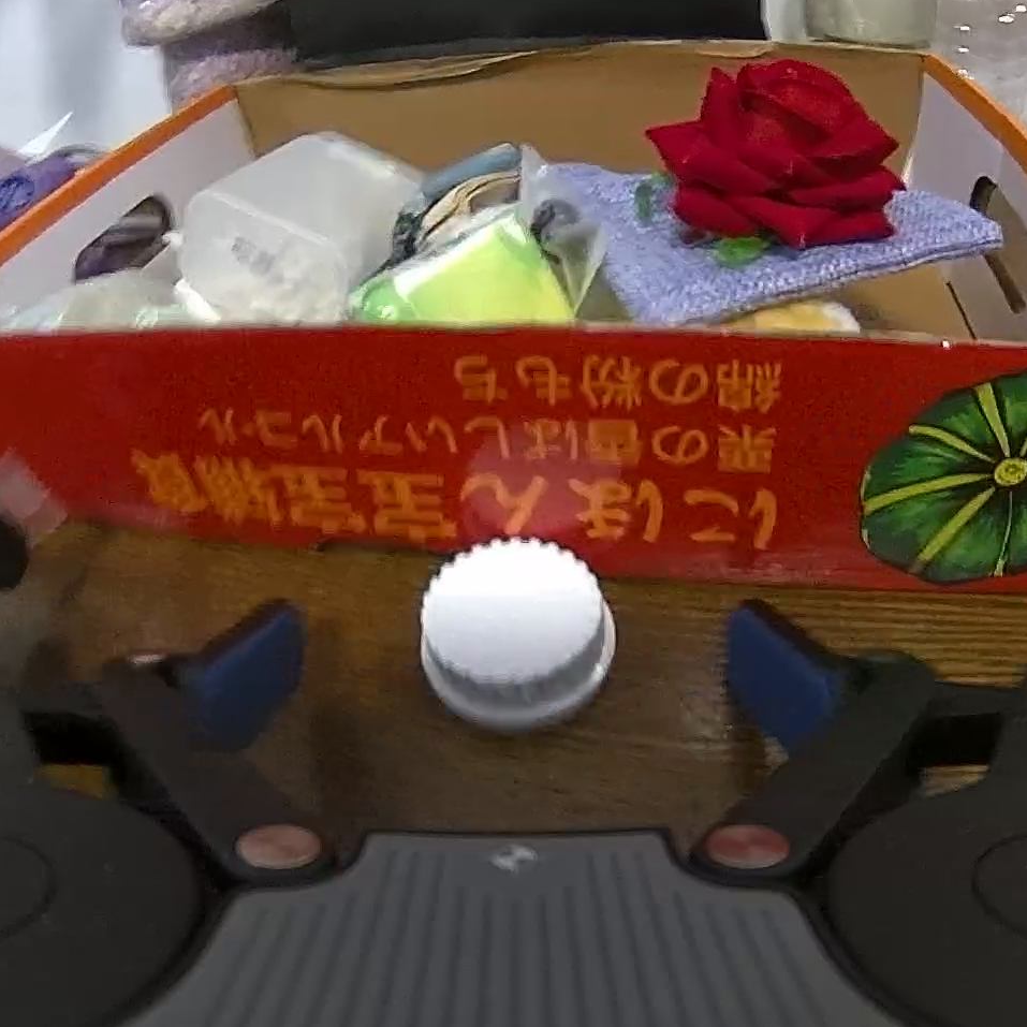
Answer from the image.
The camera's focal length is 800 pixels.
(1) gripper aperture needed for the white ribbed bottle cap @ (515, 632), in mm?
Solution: 40
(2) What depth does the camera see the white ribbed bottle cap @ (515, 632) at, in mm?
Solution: 153
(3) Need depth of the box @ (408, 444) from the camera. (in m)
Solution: 0.161
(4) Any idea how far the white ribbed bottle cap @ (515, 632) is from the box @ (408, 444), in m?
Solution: 0.043
